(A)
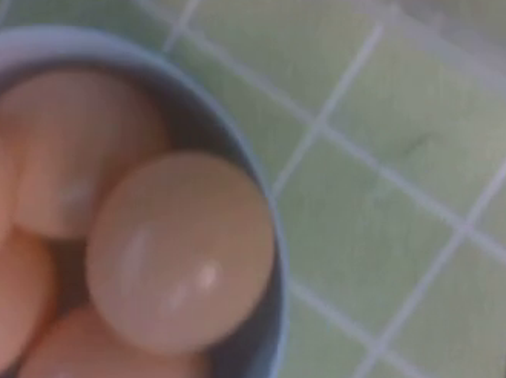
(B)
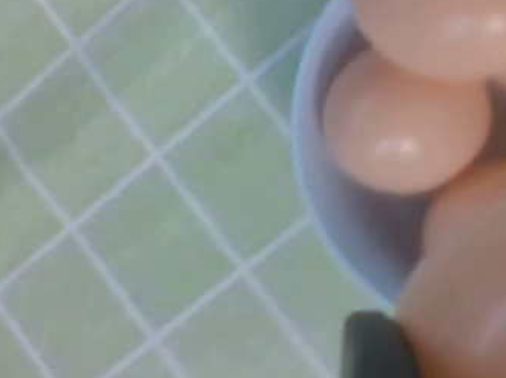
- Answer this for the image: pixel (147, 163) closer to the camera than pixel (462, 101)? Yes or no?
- No
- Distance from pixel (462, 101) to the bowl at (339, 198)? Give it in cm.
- Roughly 4.2 centimetres in a straight line.
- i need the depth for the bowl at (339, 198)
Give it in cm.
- The bowl at (339, 198) sits about 26.0 centimetres away.
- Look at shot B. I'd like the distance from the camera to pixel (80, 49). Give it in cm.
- Roughly 32.2 centimetres from the viewpoint.
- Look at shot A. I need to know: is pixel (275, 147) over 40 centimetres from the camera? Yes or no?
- No
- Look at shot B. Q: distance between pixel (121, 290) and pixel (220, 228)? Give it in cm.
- Best guess: 4.2 centimetres.
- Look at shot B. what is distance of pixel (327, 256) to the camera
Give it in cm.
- I'd say 29.8 centimetres.
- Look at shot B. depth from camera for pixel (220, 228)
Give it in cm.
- Estimated at 30.8 centimetres.
